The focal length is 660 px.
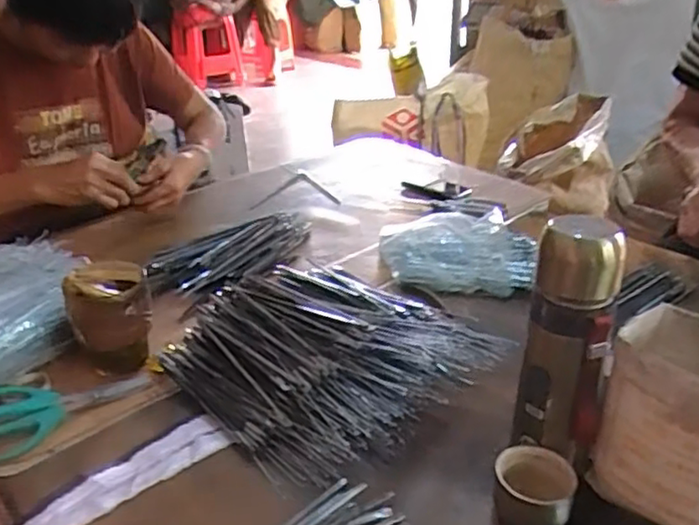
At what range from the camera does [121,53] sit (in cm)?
108.1

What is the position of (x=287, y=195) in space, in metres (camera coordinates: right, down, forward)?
(-0.113, -0.122, 1.211)

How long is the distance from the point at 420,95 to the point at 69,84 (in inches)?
38.30

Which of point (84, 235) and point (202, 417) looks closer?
point (202, 417)

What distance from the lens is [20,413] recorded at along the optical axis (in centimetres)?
66.8

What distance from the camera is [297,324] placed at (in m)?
0.688

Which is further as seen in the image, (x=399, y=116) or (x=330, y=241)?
(x=399, y=116)

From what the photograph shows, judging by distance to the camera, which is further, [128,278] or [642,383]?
[128,278]

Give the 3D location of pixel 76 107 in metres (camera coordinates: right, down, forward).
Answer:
(-0.451, -0.256, 1.091)

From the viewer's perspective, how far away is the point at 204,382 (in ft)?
2.285

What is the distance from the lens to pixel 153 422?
2.219ft

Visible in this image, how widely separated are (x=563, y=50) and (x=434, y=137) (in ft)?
3.574

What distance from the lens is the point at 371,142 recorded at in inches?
58.99

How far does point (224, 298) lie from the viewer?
2.433 ft

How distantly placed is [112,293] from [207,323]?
0.104m

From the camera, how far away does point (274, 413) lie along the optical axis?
628 millimetres

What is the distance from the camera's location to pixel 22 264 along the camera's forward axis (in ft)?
2.664

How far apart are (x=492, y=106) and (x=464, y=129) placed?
899mm

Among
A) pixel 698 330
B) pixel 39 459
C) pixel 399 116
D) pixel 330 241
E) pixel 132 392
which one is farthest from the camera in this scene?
pixel 399 116

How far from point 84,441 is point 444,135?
1.405m

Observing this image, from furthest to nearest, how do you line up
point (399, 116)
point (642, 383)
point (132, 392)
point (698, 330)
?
1. point (399, 116)
2. point (132, 392)
3. point (698, 330)
4. point (642, 383)

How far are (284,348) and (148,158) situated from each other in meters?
0.529

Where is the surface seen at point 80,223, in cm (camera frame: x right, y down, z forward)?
(-46.2, -6.7, 113.2)
